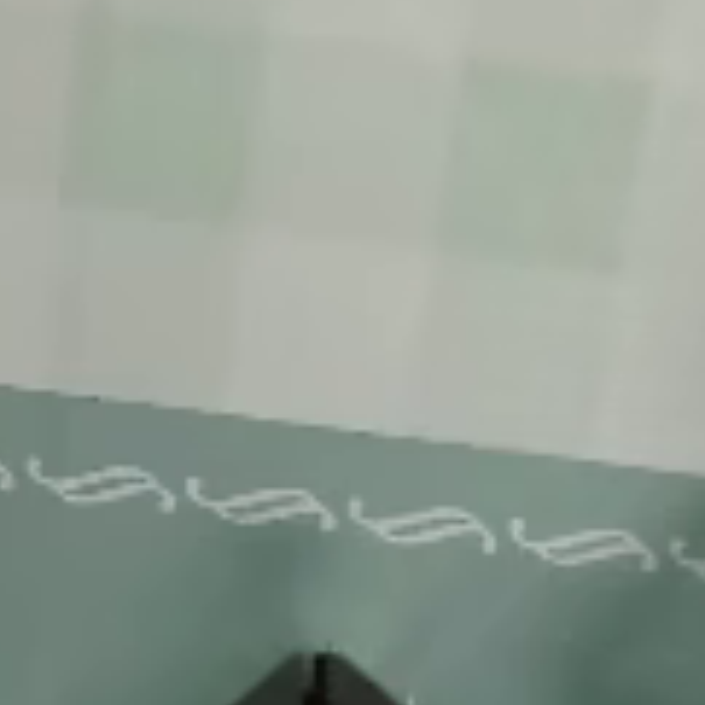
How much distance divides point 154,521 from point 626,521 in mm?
107

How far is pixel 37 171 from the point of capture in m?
0.291

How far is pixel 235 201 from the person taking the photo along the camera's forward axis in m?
0.293

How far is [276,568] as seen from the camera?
303mm

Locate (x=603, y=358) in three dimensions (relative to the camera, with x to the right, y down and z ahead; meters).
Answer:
(0.056, 0.001, 0.300)

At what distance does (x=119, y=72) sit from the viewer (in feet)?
0.943

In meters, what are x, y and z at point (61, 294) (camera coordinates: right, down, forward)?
(-0.065, -0.013, 0.295)

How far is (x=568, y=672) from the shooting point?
0.307m

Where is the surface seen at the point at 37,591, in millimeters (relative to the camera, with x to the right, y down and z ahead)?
(-72, 55, 302)

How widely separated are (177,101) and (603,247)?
0.320ft

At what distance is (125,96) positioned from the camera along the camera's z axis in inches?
11.36

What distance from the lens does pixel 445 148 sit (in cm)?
29.2

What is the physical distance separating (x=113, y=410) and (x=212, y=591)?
47 mm

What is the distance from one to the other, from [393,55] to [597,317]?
0.072 metres

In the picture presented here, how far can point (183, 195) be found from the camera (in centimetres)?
29.3

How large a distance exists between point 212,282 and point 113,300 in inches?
0.88

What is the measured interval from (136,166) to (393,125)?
56 mm

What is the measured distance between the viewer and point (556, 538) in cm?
30.4
